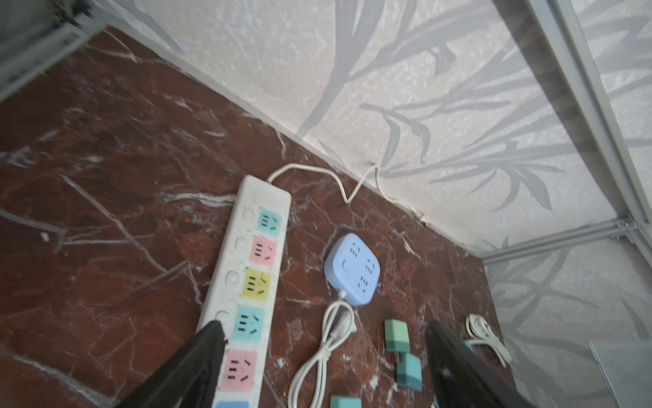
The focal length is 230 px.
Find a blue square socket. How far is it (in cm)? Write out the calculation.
Position in the image: (248, 330)
Edge pixels: (235, 322), (262, 327)
Size in the image = sqrt((262 - 235)**2 + (327 - 322)**2) = 27 px
Actual size ~ 3.2 cm
Distance from the camera = focal length * actual size / size in the image = 230 * 3.2 / 27 = 27.3 cm
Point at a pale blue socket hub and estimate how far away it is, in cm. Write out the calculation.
Position in the image: (351, 267)
Edge pixels: (332, 247), (374, 292)
Size in the image = sqrt((374 - 332)**2 + (292 - 247)**2) = 62 px
Actual size ~ 10.6 cm
Distance from the camera = focal length * actual size / size in the image = 230 * 10.6 / 62 = 39.3 cm
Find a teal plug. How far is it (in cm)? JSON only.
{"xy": [408, 367], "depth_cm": 39.5}
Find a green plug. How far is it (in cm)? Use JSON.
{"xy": [397, 337], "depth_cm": 40.7}
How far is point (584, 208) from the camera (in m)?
0.615
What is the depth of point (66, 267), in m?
0.221
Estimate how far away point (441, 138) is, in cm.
49.0
